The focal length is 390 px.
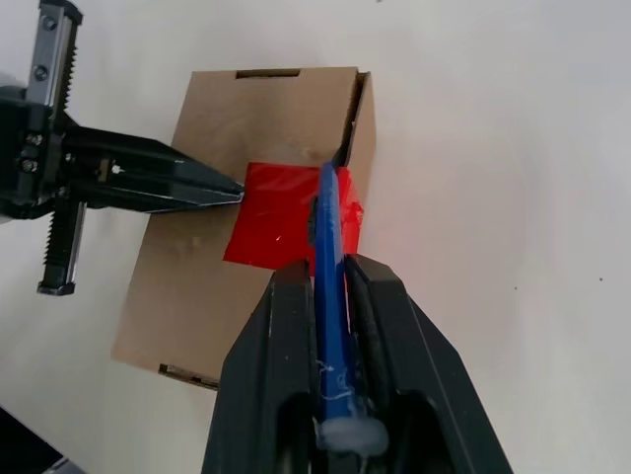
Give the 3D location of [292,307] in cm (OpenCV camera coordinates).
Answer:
(-0.3, 1.3, 7.0)

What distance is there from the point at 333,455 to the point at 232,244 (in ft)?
0.38

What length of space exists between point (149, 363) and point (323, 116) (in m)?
0.13

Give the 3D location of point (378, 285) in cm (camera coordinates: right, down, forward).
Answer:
(1.4, 0.9, 7.5)

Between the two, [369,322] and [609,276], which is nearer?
[369,322]

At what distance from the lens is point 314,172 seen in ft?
0.54

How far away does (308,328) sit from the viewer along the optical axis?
6.6 centimetres

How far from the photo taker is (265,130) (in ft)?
0.58

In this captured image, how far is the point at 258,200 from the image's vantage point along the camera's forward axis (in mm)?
167

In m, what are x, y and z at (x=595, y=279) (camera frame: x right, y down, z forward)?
(0.137, 0.020, 0.182)

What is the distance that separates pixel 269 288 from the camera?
0.08 m

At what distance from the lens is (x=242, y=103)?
7.23 inches

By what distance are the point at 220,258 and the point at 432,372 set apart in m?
0.12

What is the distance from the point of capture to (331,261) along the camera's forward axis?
85 millimetres

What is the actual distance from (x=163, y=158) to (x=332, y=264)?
0.11 metres

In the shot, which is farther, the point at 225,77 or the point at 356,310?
the point at 225,77

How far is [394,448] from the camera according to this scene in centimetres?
6.0

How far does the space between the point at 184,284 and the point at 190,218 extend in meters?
0.03

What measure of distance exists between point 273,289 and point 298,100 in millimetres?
123

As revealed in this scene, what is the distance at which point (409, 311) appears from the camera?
0.07 metres
